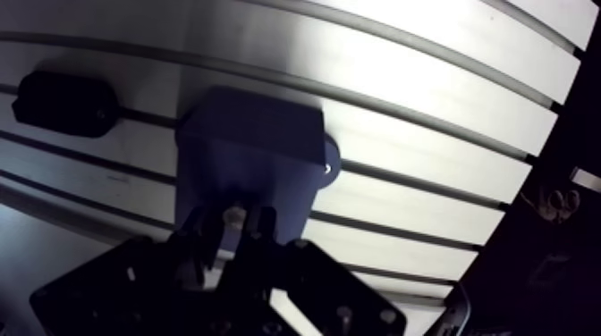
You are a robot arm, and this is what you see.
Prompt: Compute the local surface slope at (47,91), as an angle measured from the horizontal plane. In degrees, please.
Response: 27°

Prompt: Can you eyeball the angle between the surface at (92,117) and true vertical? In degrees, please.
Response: 78°

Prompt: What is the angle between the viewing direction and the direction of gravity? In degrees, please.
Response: 30°

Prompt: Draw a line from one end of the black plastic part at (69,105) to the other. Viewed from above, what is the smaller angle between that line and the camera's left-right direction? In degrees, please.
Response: 14°

